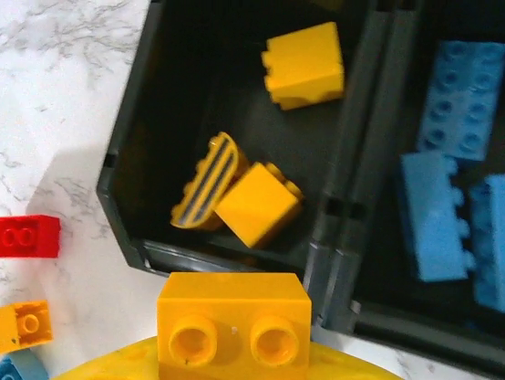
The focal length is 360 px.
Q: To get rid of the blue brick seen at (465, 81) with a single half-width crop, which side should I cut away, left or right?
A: right
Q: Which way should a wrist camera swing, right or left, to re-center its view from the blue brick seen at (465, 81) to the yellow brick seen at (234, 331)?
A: left
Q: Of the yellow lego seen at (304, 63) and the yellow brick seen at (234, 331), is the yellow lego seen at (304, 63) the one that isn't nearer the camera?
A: yes
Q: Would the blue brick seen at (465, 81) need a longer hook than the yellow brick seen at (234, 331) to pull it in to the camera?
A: yes
